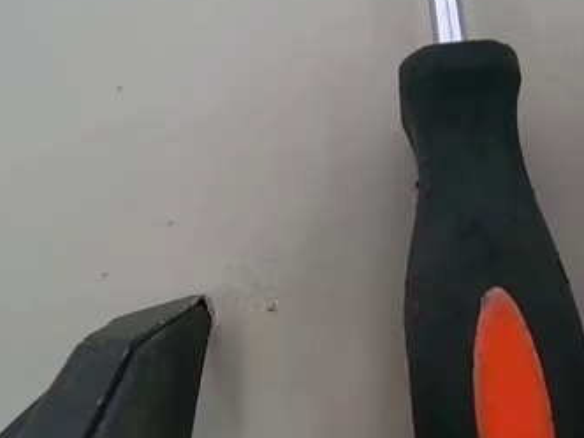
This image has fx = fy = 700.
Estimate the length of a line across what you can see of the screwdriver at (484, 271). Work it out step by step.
Actual size ~ 2.0 cm
Endpoints: (406, 279), (560, 265)
Size in the image = sqrt((560 - 406)**2 + (279 - 265)**2) = 155 px
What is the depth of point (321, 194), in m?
0.113
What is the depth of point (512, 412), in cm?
8.0
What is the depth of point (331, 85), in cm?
11.8
